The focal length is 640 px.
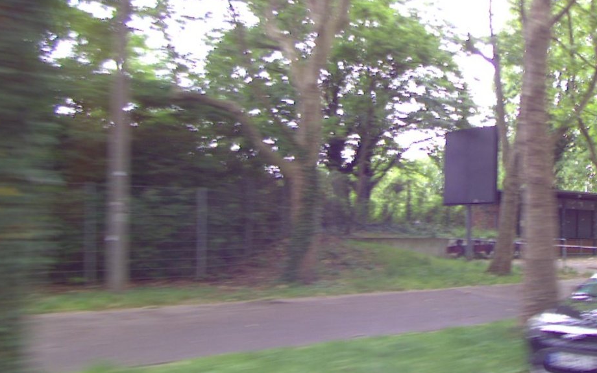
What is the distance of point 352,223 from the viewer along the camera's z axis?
26408 mm

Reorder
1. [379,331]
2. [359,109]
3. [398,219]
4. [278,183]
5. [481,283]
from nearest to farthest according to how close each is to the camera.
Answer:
[379,331] → [481,283] → [278,183] → [359,109] → [398,219]

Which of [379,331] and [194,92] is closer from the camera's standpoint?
[379,331]

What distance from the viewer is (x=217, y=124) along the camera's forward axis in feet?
58.7

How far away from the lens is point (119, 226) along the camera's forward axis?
1313cm

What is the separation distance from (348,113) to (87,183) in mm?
13356

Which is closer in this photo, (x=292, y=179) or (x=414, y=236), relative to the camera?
(x=292, y=179)

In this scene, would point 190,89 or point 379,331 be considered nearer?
point 379,331

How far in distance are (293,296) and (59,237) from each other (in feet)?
16.7

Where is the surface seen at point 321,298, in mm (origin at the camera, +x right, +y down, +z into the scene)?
(477, 2201, 13173)

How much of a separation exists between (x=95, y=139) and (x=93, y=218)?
1.68 m

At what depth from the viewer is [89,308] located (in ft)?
37.5

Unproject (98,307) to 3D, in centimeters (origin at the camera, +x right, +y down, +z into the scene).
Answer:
(-339, 203, 1155)

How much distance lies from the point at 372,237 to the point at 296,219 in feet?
30.2

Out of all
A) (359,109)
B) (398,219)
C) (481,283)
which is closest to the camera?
(481,283)

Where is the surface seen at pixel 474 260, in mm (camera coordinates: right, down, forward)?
(6163, 2472, 21916)

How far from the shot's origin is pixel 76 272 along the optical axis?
1504 cm

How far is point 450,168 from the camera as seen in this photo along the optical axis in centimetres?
2480

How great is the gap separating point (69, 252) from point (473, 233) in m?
18.4

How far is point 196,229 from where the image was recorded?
52.9 ft

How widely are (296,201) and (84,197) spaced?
4539 millimetres

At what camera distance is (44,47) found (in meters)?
5.15

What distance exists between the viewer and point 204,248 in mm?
16030
